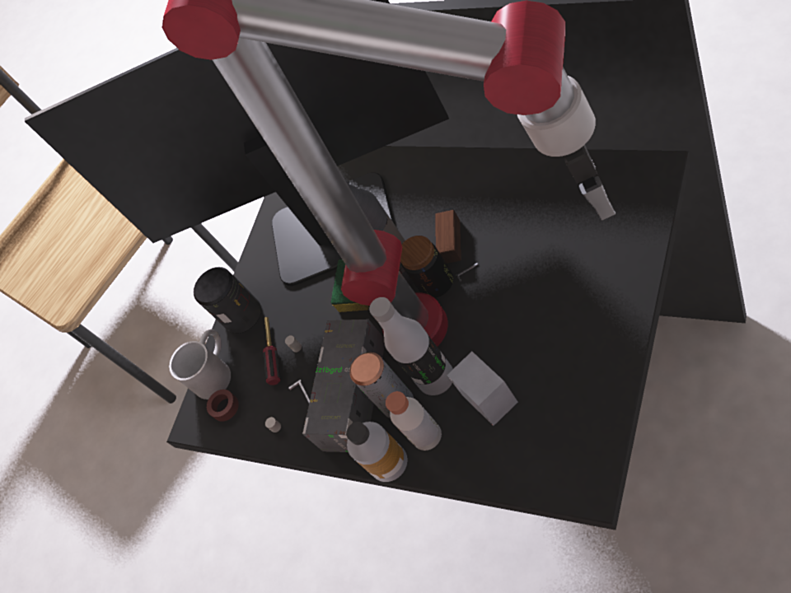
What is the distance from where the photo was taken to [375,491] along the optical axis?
2.382 m

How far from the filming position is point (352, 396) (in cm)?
152.0

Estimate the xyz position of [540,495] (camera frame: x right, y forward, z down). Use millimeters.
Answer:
(202, 1416, 277)

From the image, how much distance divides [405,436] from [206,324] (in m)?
1.451

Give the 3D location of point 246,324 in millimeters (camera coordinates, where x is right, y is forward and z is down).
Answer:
(-254, 1736, 48)

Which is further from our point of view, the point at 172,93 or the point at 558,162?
the point at 558,162

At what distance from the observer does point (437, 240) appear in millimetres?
1653

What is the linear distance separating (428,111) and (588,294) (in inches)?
14.89

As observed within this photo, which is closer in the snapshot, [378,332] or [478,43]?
[478,43]

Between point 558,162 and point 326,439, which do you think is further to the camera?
point 558,162

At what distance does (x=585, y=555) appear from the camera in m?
2.130

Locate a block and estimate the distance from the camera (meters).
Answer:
(448, 235), 1.649 meters

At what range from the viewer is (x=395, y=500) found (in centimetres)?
235.2

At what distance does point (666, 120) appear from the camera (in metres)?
1.699

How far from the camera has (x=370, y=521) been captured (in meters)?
2.349

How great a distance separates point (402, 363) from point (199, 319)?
1481 millimetres

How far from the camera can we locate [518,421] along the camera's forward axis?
1.483 meters

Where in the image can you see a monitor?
(213,154)

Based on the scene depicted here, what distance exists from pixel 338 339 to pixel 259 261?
0.312 meters
